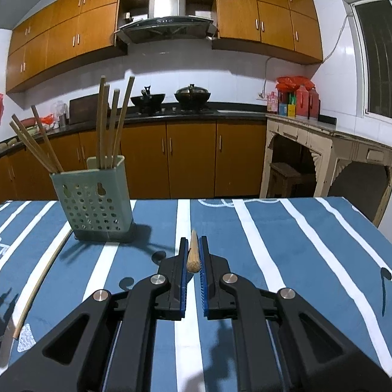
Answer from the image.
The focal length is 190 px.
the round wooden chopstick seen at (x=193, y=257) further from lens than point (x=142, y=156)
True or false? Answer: false
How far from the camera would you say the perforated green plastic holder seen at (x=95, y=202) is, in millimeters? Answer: Approximately 270 mm.
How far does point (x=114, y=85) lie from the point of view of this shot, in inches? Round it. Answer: Somewhere near 62 in.
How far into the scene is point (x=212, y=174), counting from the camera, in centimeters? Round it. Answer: Maybe 152 cm.
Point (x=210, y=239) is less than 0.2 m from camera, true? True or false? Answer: false
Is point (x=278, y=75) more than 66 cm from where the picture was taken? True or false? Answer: true
